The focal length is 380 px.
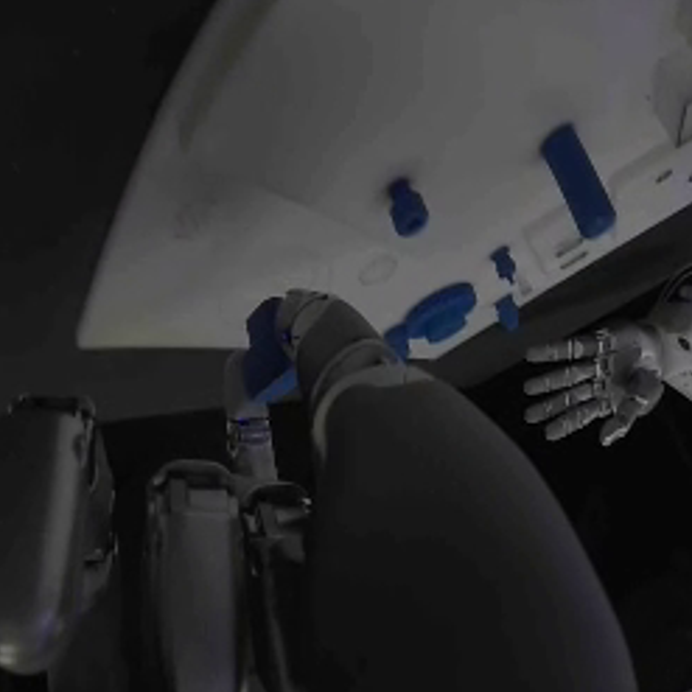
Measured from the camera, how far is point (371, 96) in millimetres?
109

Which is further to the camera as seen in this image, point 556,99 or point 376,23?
point 556,99

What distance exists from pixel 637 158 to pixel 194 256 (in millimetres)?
263

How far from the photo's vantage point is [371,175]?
0.14 m

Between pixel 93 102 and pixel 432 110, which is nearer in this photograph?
pixel 93 102

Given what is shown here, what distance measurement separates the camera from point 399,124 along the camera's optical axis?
0.12 m

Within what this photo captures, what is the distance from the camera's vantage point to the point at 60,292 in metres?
0.14

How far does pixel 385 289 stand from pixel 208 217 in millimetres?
143

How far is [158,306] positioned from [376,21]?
0.14 meters

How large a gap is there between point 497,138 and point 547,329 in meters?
0.57

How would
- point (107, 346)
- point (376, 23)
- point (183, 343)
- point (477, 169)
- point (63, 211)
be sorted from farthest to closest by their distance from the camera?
1. point (183, 343)
2. point (107, 346)
3. point (477, 169)
4. point (63, 211)
5. point (376, 23)

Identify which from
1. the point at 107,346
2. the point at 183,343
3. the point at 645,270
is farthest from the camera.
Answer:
the point at 645,270

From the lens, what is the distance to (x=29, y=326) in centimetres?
14.5

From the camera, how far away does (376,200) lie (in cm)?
15.2

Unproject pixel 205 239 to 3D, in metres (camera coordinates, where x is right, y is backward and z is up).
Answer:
(-0.059, -0.154, 0.038)

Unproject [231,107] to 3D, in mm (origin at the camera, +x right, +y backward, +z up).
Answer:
(-30, -95, 53)

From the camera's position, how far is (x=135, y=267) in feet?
0.49

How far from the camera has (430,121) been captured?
125 millimetres

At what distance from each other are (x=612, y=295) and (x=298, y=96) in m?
0.67

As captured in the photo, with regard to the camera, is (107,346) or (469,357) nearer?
(107,346)

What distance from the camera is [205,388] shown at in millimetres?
286

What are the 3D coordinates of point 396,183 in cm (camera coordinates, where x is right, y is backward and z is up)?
(1.9, -14.2, 5.0)

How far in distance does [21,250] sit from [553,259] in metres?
0.36
